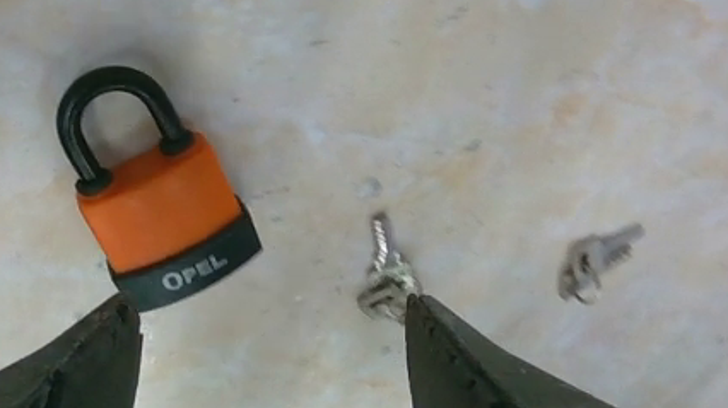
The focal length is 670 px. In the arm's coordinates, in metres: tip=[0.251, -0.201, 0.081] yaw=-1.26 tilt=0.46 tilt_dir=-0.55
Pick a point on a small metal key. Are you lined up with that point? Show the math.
Small metal key: at (392, 282)
Going straight down, the gripper lands at: (208, 194)
Gap right in the picture ≈ 0.077 m
Gap up in the picture ≈ -0.069 m
Picture right, in the arm's axes = (cos(yaw), sin(yaw)) = (cos(-1.26), sin(-1.26)) = (0.306, -0.952)
Picture up, in the arm's axes = (-sin(yaw), cos(yaw)) = (0.952, 0.306)
Move = gap right * picture right + gap up * picture up = 0.077 * (0.306, -0.952) + (-0.069) * (0.952, 0.306) = (-0.042, -0.094) m
Target = tip + move = (0.251, -0.201) + (-0.042, -0.094) = (0.209, -0.295) m
Distance to move = sqrt((-0.042)^2 + (-0.094)^2) = 0.103 m
Lined up (within 0.02 m)? 0.103 >= 0.02, so no
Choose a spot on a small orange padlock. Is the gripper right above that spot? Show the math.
Small orange padlock: at (164, 214)
Going straight down, the gripper lands at: (208, 194)
Gap right in the picture ≈ -0.014 m
Gap up in the picture ≈ -0.003 m
Picture right, in the arm's axes = (cos(yaw), sin(yaw)) = (cos(-1.26), sin(-1.26)) = (0.306, -0.952)
Picture up, in the arm's axes = (-sin(yaw), cos(yaw)) = (0.952, 0.306)
Move = gap right * picture right + gap up * picture up = -0.014 * (0.306, -0.952) + (-0.003) * (0.952, 0.306) = (-0.007, 0.012) m
Target = tip + move = (0.251, -0.201) + (-0.007, 0.012) = (0.244, -0.189) m
Distance to move = sqrt((-0.007)^2 + 0.012^2) = 0.014 m
Lined up (within 0.02 m)? 0.014 < 0.02, so yes
